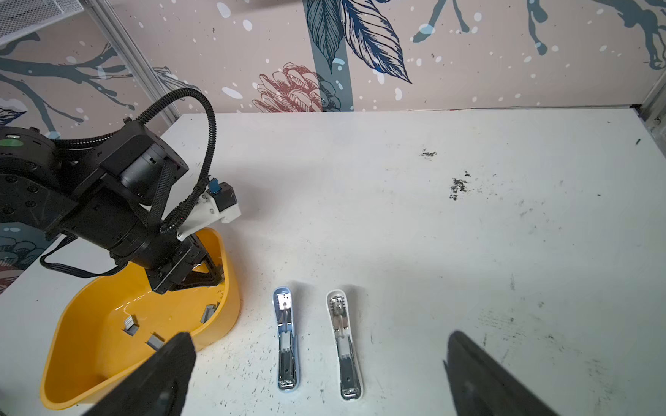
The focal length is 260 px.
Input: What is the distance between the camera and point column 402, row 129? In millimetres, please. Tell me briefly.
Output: Estimated at 564 mm.
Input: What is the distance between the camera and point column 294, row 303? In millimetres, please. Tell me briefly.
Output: Estimated at 375 mm.
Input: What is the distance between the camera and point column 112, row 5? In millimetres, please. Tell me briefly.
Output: Estimated at 626 mm.
